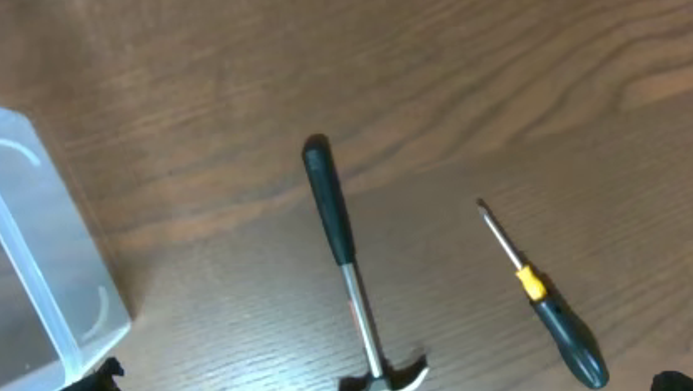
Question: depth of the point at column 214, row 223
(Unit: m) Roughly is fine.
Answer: Around 0.37 meters.

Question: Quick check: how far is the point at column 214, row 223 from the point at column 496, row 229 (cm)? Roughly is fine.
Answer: Approximately 19 centimeters.

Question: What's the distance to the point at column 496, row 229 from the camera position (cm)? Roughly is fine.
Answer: Roughly 37 centimeters.

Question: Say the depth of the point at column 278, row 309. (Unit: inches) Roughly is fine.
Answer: I'd say 15 inches.

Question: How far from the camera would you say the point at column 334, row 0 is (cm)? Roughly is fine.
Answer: Maybe 36 centimeters.

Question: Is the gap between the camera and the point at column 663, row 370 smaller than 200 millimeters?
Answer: No

